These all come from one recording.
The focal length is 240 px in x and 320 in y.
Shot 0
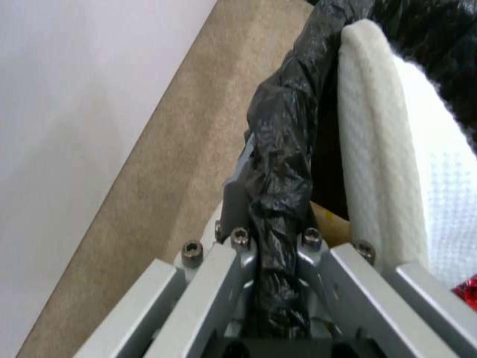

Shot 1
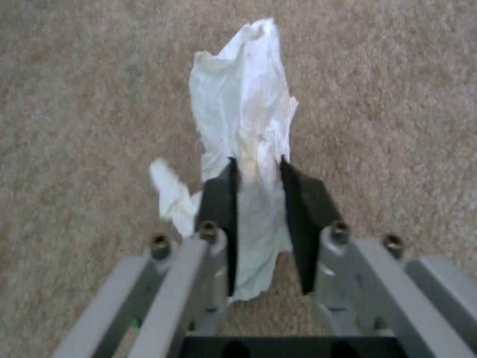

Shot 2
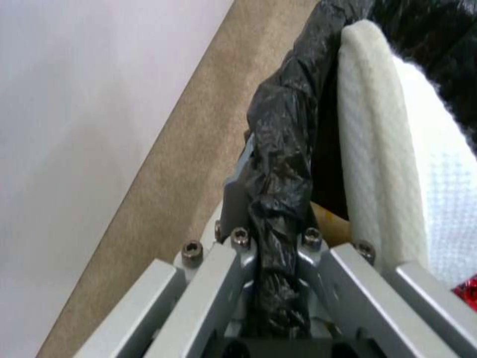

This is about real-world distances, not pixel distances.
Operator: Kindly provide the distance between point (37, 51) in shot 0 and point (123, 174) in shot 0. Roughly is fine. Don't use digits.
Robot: three hundred twelve millimetres
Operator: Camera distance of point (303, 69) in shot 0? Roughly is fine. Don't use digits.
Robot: one hundred twenty-eight millimetres
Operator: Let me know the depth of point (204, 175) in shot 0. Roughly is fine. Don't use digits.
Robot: five hundred sixty-six millimetres
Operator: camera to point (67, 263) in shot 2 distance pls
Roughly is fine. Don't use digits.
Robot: three hundred sixty-nine millimetres
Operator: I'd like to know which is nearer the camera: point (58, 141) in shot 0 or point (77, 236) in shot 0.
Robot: point (58, 141) in shot 0
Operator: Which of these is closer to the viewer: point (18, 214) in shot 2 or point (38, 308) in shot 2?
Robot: point (18, 214) in shot 2
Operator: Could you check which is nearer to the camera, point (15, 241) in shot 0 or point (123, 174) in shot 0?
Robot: point (15, 241) in shot 0
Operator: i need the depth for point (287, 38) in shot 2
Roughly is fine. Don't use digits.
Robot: eight hundred fifty-nine millimetres
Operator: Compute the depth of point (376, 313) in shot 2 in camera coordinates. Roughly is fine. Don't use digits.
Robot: sixty-six millimetres
